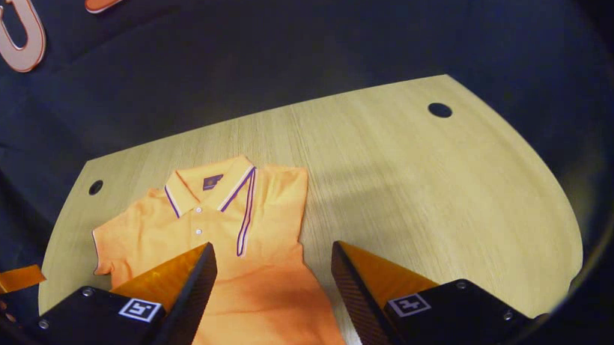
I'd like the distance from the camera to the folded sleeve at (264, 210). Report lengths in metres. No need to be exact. 0.31 m.
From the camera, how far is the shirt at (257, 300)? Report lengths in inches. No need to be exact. 9 in.
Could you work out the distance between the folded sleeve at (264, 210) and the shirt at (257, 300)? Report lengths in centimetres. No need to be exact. 13 cm.
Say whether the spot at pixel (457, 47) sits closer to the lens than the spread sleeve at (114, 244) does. No.
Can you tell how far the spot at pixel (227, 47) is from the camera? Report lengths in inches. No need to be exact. 14 in.
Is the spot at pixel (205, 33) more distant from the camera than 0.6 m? No.
